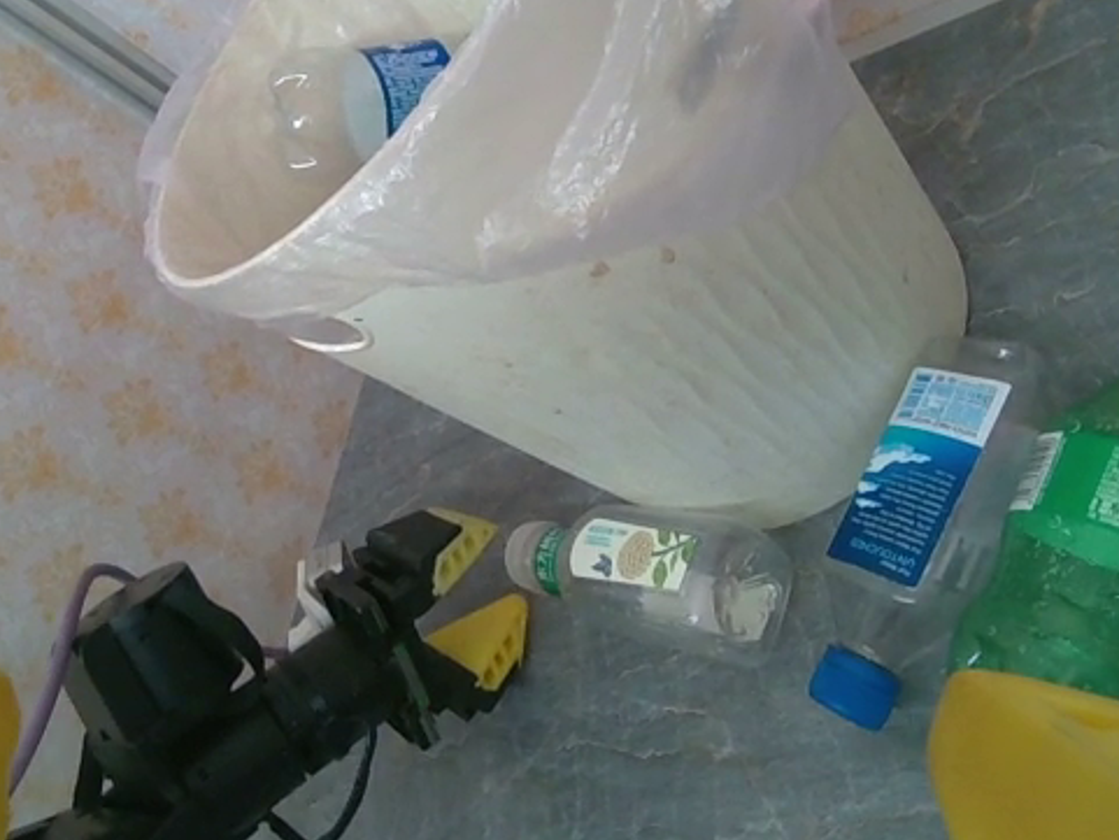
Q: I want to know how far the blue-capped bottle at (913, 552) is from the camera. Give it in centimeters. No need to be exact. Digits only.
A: 34
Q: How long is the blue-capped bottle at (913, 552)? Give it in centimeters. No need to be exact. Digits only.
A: 16
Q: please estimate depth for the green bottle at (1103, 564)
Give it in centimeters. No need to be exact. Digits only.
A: 30
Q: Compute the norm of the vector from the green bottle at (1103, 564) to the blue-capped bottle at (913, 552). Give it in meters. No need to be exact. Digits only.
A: 0.06
